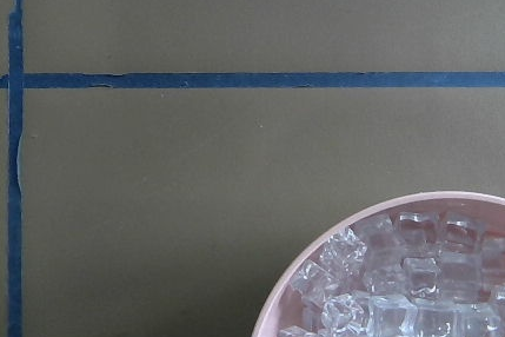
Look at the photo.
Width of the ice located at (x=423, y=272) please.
0.7 inches.
